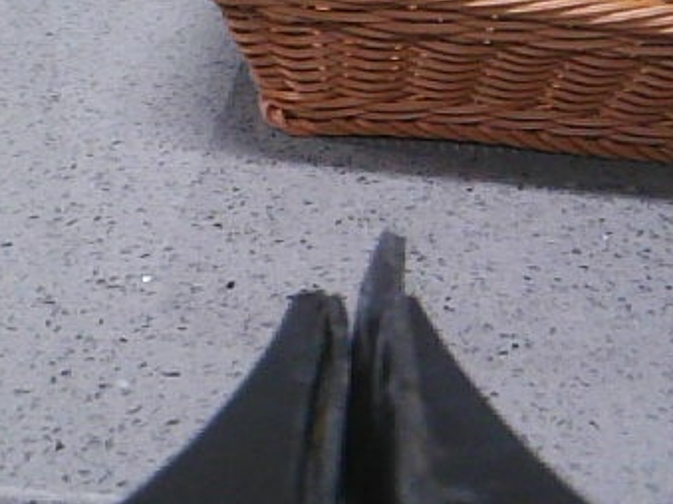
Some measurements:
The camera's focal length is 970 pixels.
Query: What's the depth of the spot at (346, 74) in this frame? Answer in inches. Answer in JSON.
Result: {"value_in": 11.4}
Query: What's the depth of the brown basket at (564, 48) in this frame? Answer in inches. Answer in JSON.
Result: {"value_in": 10.5}
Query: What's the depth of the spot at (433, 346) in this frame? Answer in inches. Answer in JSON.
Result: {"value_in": 4.1}
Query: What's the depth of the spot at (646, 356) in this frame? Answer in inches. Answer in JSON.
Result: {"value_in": 9.3}
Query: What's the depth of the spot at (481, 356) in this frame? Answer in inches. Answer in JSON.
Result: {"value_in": 9.1}
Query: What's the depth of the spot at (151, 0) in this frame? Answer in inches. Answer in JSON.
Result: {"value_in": 16.1}
